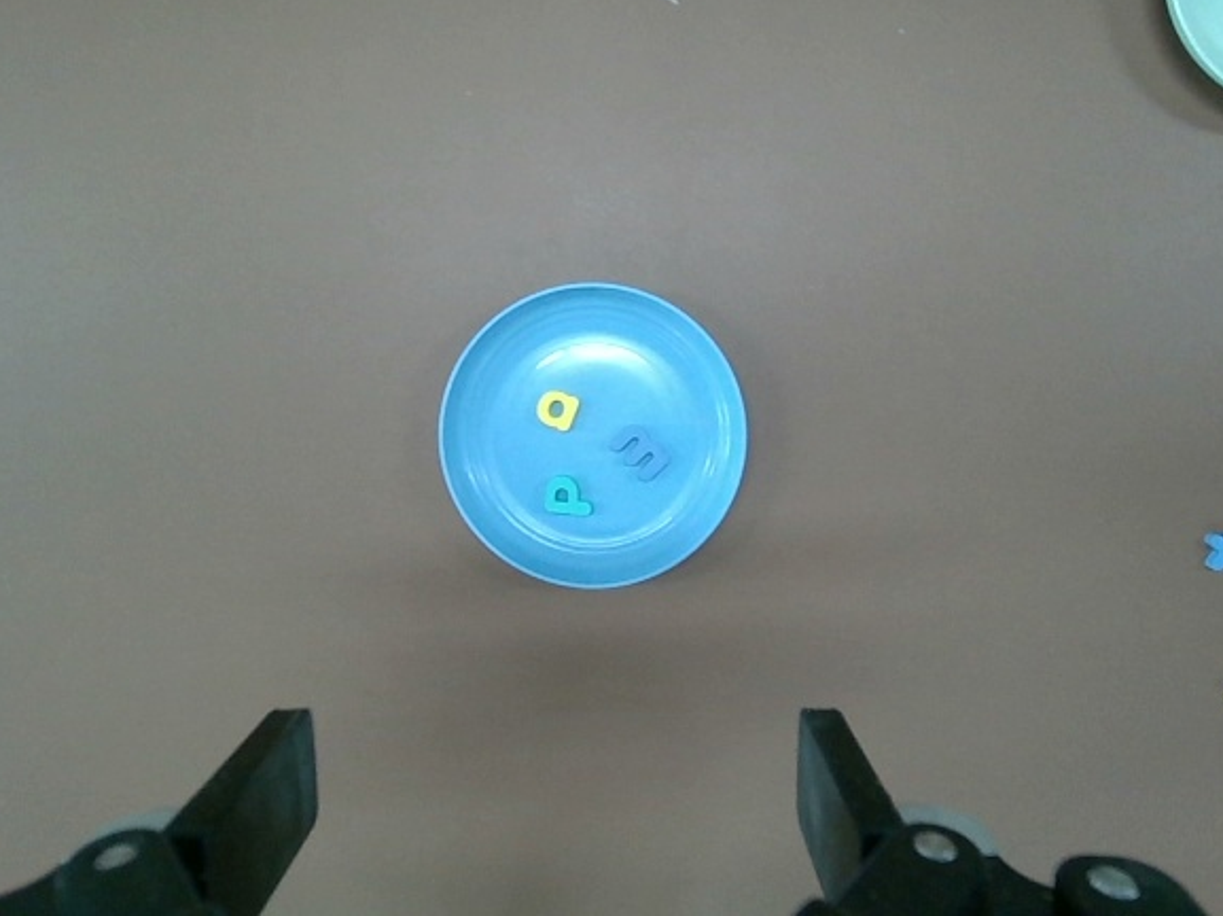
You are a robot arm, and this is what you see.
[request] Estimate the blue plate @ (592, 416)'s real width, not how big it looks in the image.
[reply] That'd be about 19.8 centimetres.
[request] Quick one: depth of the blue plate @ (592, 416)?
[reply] Around 55.0 centimetres.
